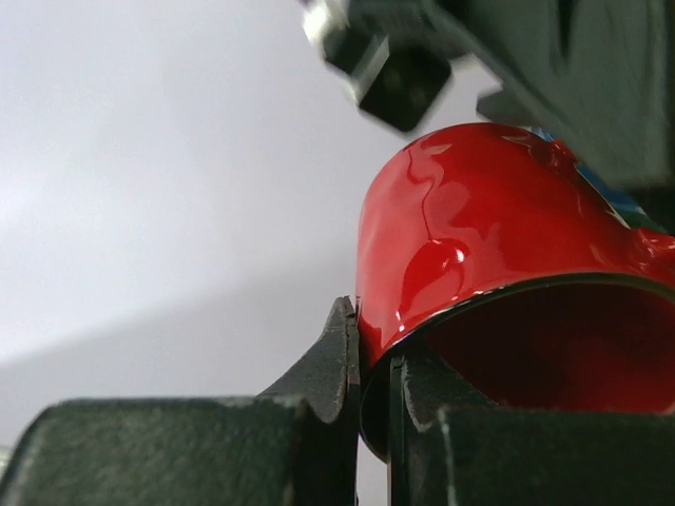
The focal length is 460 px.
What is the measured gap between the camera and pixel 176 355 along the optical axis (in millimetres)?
599

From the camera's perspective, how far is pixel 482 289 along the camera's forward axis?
92 mm

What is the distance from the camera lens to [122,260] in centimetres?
55.6

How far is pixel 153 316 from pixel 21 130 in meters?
0.243

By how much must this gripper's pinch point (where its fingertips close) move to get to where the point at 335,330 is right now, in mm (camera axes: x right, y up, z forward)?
(-13, 0, -37)

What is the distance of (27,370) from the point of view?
0.623m

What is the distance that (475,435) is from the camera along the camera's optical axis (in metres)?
0.033

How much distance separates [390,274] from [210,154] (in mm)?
432

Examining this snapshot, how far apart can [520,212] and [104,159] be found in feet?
1.655

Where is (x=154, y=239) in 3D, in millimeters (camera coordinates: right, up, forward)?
(-207, 15, 542)

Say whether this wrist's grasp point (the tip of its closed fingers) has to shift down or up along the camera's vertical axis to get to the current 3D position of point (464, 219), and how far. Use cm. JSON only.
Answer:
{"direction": "up", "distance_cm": 2.7}

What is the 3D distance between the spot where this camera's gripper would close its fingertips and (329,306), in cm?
41.5

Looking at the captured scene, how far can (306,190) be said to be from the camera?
1.672 feet

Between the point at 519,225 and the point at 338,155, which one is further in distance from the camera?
the point at 338,155

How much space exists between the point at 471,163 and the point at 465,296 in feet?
0.150

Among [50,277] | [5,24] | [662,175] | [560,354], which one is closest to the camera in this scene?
[662,175]

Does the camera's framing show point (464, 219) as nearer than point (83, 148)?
Yes

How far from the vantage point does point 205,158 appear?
0.503 m

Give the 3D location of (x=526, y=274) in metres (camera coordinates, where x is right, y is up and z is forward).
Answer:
(0.040, -0.005, 0.092)

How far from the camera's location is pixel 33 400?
0.641 metres

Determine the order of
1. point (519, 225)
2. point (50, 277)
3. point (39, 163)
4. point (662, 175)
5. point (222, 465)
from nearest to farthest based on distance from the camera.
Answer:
point (222, 465) → point (662, 175) → point (519, 225) → point (39, 163) → point (50, 277)

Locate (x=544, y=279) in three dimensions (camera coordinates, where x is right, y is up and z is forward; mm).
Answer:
(43, -6, 91)

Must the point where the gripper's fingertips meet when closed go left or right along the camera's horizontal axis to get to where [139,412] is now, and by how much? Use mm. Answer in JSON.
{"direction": "left", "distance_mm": 28}

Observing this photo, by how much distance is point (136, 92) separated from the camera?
480 mm

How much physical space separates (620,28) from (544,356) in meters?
0.104

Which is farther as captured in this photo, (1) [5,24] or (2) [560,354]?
(1) [5,24]

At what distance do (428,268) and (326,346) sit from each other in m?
0.029
